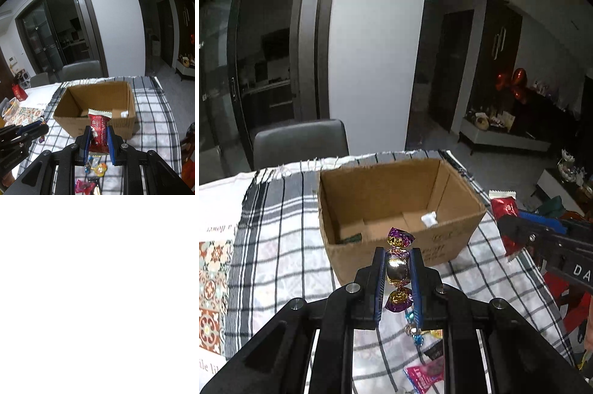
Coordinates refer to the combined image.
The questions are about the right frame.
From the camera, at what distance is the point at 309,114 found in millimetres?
1251

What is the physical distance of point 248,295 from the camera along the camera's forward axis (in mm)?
241

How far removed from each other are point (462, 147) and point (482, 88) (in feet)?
2.969

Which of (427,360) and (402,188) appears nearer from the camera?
(427,360)

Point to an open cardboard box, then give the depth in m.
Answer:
[399,212], 0.418 m

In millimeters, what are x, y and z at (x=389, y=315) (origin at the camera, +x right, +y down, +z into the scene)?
(-12, 199, 266)

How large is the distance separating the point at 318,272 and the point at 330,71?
1194 millimetres

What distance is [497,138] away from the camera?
7.026ft

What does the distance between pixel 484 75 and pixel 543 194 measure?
1654 mm

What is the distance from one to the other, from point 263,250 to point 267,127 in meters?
3.026

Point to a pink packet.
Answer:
(425,373)

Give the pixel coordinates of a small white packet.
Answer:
(429, 219)

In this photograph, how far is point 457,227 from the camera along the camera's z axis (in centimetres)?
24.8

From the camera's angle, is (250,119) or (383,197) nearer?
(383,197)

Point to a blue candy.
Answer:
(414, 331)

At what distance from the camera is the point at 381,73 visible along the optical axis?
1.060 m

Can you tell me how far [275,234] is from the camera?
14.03 inches

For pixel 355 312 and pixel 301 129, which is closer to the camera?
pixel 355 312

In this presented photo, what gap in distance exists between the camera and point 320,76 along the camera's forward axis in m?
0.962

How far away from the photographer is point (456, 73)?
223.7 cm

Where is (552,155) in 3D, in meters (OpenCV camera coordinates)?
(3.185, -0.903, 2.738)

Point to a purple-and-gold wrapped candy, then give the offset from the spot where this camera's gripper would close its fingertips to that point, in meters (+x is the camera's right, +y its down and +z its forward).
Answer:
(398,270), offset (0.001, 0.006, -0.016)
